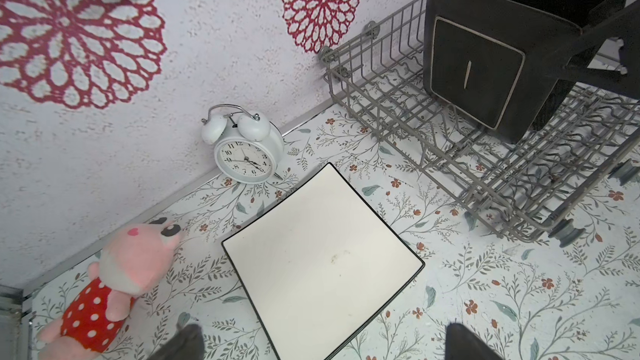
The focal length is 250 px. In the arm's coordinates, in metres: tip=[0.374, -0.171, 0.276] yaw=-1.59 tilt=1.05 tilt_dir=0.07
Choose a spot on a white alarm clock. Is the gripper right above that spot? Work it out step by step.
White alarm clock: at (246, 139)
Where the gripper would land: (359, 359)
Offset right in the picture: about -0.144 m
Offset up in the picture: about 0.268 m
Picture right, in the arm's axes = (cos(yaw), sin(yaw)) = (cos(-1.59), sin(-1.59)) = (-0.019, -1.000)
Picture up, in the arm's axes = (-sin(yaw), cos(yaw)) = (1.000, -0.019)
Move = offset right * picture right + offset up * picture up = -0.144 * (-0.019, -1.000) + 0.268 * (1.000, -0.019) = (0.271, 0.139) m
Goal = tip + move = (0.374, -0.171) + (0.271, 0.139) = (0.645, -0.032) m
Distance to move = sqrt(0.271^2 + 0.139^2) = 0.305 m
Lined up (within 0.02 m)? 0.305 >= 0.02, so no
